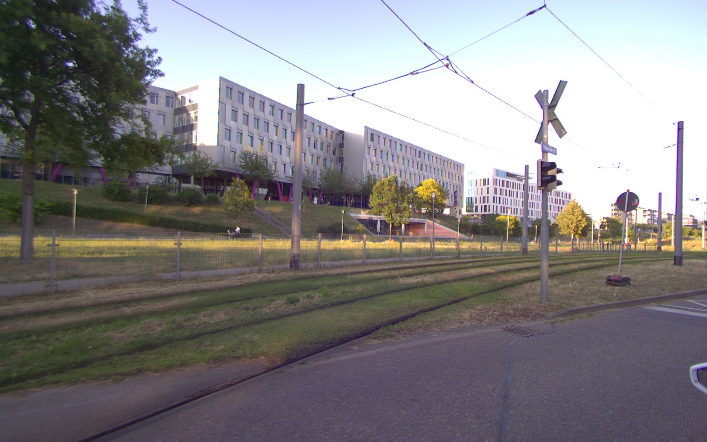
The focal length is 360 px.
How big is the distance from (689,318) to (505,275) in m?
5.28

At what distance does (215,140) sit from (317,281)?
62.6 metres

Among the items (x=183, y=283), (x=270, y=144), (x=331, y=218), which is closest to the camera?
(x=183, y=283)

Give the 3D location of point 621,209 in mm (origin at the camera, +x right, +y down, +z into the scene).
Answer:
(8106, -431, 11094)

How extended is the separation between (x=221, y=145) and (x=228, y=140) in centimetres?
195

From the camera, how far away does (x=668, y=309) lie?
25.2 feet

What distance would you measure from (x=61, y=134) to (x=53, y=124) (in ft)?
5.12

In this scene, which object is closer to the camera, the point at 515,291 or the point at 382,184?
the point at 515,291

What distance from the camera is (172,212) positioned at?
161 ft

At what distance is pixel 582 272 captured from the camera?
13713 millimetres

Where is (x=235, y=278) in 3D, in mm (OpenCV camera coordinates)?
(-3189, 1386, 9546)

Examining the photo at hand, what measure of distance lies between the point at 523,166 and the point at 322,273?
2129 centimetres

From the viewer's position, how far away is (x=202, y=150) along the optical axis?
60.7 m

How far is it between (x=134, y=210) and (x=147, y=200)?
695 cm

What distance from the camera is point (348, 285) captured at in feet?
27.8

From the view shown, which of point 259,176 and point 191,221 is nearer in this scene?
point 191,221

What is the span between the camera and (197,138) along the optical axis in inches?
2687

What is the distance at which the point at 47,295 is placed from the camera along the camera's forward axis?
6.94 meters

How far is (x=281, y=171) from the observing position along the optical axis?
78887mm

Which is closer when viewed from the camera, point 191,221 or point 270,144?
point 191,221

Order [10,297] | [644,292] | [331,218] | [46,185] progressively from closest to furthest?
[10,297]
[644,292]
[46,185]
[331,218]

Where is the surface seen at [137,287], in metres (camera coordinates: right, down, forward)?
(-4.68, 1.32, 7.78)

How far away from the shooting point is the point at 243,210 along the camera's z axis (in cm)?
5669
